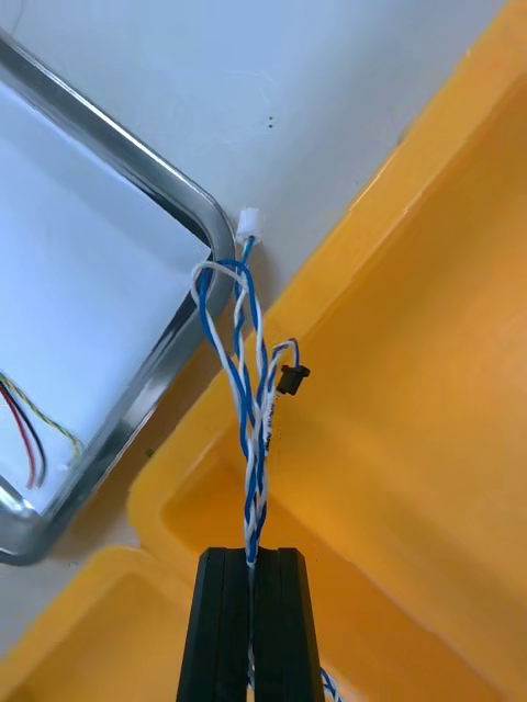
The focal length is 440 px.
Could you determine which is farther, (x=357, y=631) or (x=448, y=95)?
(x=357, y=631)

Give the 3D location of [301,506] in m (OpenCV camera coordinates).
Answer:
(0.026, 0.085, 0.236)

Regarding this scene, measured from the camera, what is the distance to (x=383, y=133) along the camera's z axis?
0.191 meters

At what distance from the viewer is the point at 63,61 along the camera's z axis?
0.722 feet

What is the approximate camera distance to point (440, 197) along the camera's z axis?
19.1 centimetres

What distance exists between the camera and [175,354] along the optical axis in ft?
0.678

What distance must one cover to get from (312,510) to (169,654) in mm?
155

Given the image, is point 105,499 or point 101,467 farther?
point 105,499

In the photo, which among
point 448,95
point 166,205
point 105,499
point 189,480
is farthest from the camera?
point 105,499

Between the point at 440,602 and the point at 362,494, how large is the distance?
73 millimetres

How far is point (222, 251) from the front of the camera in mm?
190

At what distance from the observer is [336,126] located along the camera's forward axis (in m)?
0.195

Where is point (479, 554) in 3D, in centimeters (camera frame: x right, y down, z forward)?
(11.4, 10.4, 21.8)

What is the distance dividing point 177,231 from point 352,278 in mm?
110

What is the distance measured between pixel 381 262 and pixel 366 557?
156 millimetres

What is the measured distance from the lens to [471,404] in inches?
8.05

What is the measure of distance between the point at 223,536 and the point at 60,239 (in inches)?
7.05

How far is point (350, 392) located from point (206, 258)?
0.098 m

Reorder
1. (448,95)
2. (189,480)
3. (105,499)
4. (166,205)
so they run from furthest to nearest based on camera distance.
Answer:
(105,499), (166,205), (189,480), (448,95)

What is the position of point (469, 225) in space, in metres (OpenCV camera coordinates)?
(0.095, -0.055, 0.190)

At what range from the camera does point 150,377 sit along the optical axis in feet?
0.695

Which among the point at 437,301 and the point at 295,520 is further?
the point at 295,520

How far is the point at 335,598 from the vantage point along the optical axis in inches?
8.33
